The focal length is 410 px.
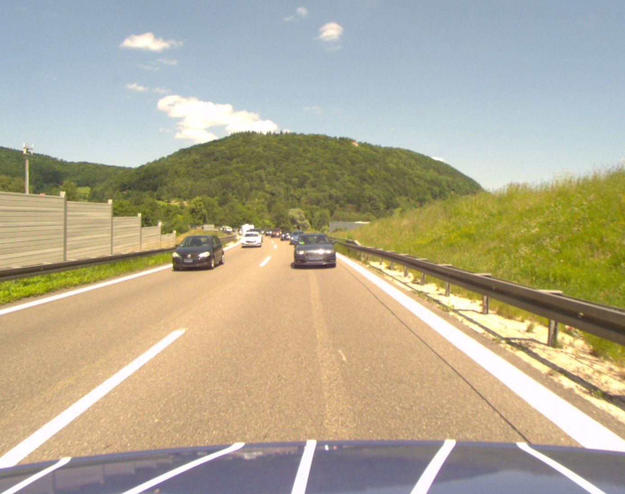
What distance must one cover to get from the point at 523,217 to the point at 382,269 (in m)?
6.30

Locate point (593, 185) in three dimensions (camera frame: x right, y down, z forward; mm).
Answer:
(10198, -2224, 14821)

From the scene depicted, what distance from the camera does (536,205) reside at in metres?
16.9

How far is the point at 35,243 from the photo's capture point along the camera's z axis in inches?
555

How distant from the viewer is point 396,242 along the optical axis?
2583cm

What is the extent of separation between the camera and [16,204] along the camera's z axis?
13117 mm

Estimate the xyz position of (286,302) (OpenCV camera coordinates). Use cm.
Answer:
(-61, 127, 954)

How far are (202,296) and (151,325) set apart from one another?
3195 millimetres

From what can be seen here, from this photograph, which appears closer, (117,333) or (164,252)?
(117,333)

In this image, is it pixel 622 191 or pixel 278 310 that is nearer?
pixel 278 310

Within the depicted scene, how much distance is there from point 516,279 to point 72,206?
630 inches

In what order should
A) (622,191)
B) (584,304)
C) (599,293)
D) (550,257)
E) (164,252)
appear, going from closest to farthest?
(584,304) < (599,293) < (550,257) < (622,191) < (164,252)

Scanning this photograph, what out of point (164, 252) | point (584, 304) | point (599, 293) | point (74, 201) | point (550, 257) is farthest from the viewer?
point (164, 252)

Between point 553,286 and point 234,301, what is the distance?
7.40 meters

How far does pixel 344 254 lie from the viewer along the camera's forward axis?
80.8ft

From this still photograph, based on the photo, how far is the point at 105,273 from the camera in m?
14.9

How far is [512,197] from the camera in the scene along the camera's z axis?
71.2 feet

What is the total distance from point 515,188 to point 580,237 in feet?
37.7

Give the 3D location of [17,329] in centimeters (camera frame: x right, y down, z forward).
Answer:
(-538, 150, 752)

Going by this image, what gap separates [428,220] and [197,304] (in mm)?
19978

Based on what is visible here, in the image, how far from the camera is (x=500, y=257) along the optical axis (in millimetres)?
13500

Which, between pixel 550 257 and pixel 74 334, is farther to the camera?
pixel 550 257

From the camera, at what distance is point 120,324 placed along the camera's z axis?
775 centimetres
